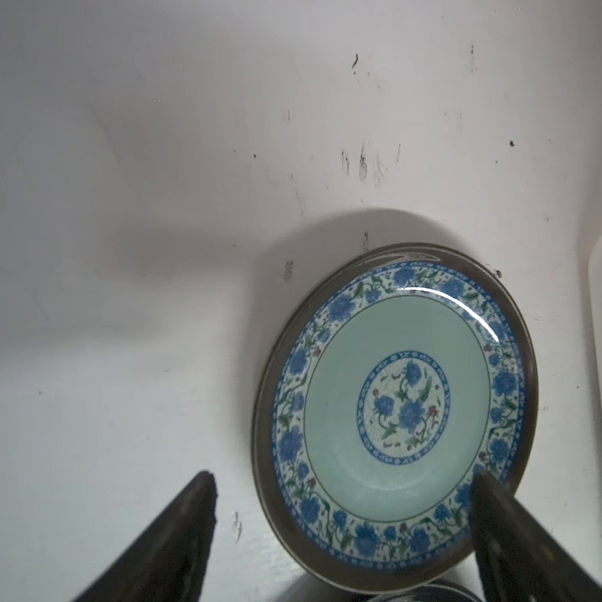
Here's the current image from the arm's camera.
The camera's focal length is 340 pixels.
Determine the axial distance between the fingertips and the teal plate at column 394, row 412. Approximately 6.6 cm
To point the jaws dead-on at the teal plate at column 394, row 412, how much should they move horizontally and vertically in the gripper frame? Right by 2.8 cm, then down by 3.8 cm
